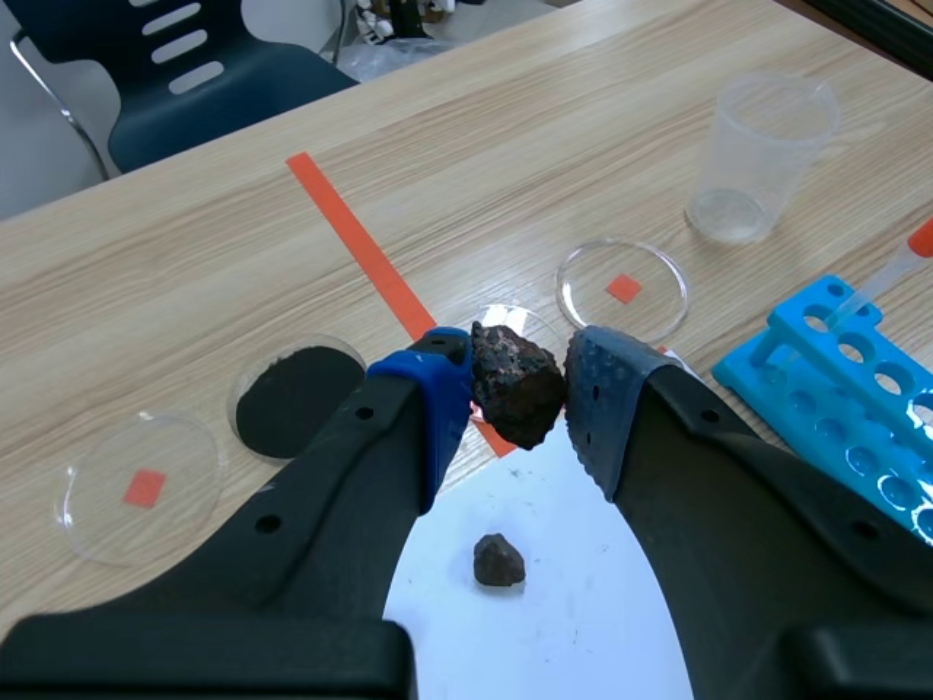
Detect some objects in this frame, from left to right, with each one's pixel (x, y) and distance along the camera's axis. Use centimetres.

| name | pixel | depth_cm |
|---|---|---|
| clear petri dish | [145, 490] | 33.2 |
| dark blue chair | [187, 75] | 107.0 |
| black powder | [285, 407] | 35.8 |
| white paper | [591, 619] | 29.0 |
| clear petri dish | [636, 289] | 40.5 |
| clear plastic cup | [768, 130] | 40.5 |
| blue test tube rack | [846, 398] | 33.2 |
| plastic pipette | [897, 266] | 25.3 |

